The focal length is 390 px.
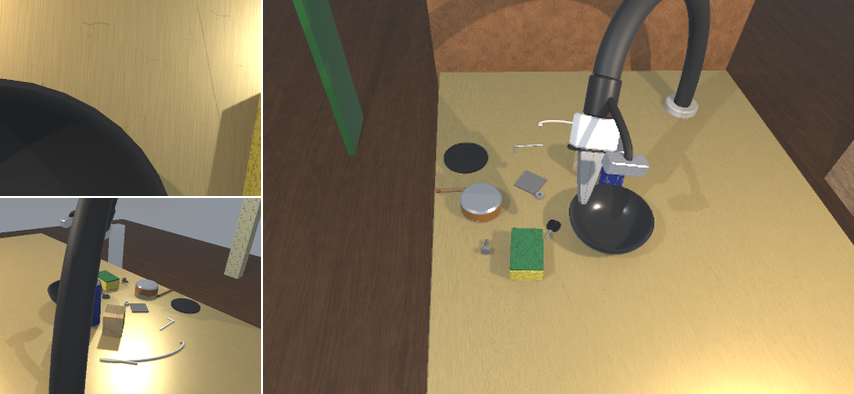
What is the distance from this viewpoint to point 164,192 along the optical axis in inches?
7.29

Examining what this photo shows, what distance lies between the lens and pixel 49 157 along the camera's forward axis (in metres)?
0.224

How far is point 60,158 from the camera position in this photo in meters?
0.224

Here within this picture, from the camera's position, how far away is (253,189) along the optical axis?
0.754 feet
